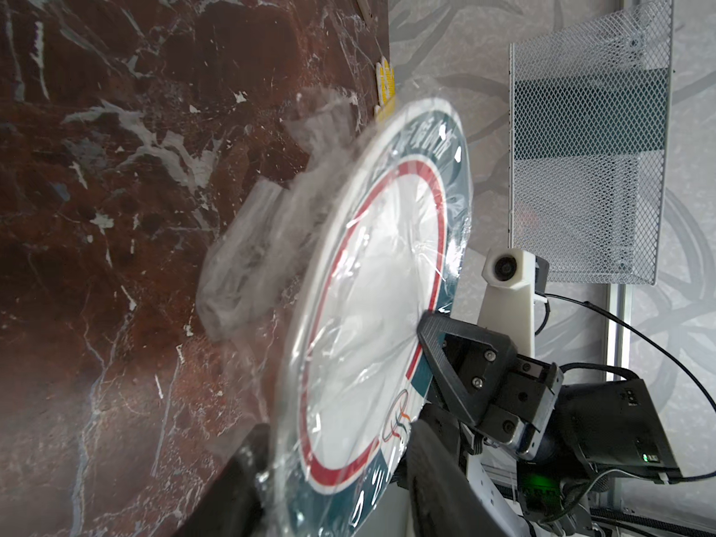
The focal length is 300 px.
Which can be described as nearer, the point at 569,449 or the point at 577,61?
the point at 569,449

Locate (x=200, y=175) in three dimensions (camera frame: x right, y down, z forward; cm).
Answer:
(-11.2, -6.1, 20.6)

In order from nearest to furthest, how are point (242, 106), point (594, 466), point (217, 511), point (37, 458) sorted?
point (217, 511), point (37, 458), point (242, 106), point (594, 466)

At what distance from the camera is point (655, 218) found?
0.49 m

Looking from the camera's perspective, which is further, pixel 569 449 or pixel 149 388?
pixel 569 449

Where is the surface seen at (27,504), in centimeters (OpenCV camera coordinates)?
(-15.0, 10.0, 12.7)

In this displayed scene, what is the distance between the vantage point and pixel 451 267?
0.21 metres

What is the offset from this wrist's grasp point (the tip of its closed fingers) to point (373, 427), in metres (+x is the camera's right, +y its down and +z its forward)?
(0.013, 0.026, 0.059)

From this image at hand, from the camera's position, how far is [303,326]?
0.209 ft

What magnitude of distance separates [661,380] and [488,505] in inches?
15.84

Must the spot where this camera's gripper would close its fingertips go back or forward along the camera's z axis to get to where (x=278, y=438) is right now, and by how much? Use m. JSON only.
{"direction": "back", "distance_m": 0.028}

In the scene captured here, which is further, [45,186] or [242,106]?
[242,106]

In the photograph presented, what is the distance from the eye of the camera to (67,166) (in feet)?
0.45

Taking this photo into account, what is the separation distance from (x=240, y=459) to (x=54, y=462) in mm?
136

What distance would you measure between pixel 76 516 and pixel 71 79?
0.20 m

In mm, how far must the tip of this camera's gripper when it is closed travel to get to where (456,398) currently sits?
142

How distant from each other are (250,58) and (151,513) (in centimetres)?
31.8

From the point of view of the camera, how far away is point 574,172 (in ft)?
1.64

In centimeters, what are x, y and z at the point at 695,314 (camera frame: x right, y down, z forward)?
(54.2, 7.0, 51.9)

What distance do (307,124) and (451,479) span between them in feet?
1.09

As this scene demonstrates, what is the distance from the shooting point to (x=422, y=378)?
0.21m

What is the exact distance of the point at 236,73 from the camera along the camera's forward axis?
9.29 inches

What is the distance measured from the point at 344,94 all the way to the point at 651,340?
0.63 m

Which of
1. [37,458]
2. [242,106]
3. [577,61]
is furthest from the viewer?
[577,61]

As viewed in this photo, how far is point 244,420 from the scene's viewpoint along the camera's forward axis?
24.5 centimetres

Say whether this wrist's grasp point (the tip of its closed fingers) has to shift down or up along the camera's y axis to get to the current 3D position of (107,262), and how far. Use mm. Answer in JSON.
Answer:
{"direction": "up", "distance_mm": 53}

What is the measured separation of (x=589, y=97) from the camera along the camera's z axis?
46.5cm
